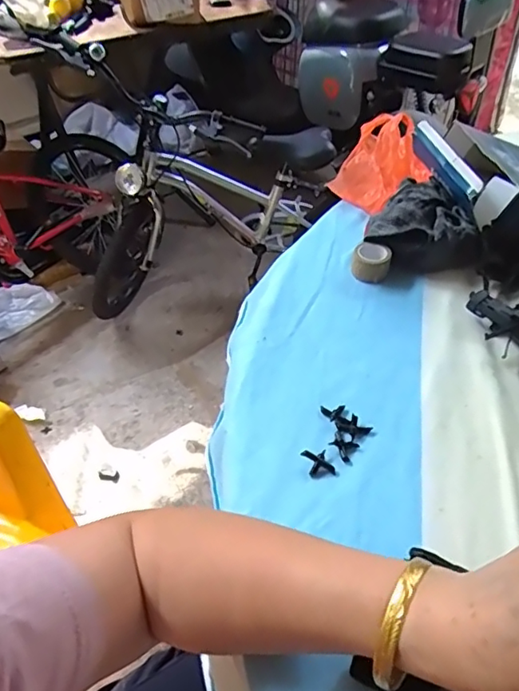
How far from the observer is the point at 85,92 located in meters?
2.388

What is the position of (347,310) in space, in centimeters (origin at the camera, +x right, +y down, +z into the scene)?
(8.5, -3.3, 51.0)

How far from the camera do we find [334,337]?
1.607ft

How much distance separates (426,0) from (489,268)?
2479 millimetres

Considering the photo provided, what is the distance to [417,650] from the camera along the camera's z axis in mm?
217

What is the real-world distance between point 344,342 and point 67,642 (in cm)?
32.3

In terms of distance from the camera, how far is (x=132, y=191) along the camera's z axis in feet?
4.581

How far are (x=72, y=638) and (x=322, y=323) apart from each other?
13.16 inches

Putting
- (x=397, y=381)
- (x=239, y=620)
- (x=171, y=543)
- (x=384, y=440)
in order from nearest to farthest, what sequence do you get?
(x=239, y=620) < (x=171, y=543) < (x=384, y=440) < (x=397, y=381)

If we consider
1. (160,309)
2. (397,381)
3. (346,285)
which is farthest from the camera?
(160,309)

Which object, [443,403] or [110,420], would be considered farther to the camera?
[110,420]

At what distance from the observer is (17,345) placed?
1.758 metres

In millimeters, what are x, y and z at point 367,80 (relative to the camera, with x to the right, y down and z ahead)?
(397, -975, 1954)

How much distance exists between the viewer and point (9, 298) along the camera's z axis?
183.7cm

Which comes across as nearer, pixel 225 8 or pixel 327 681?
pixel 327 681

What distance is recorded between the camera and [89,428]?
1471mm

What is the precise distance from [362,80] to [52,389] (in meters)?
1.551

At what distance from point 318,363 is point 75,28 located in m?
1.488

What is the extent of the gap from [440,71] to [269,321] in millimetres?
1672

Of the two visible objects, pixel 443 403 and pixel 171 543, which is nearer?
pixel 171 543

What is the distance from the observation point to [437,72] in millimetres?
1813

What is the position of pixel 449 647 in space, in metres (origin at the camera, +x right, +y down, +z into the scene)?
(0.074, 0.117, 0.207)

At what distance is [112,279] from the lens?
179.7 cm
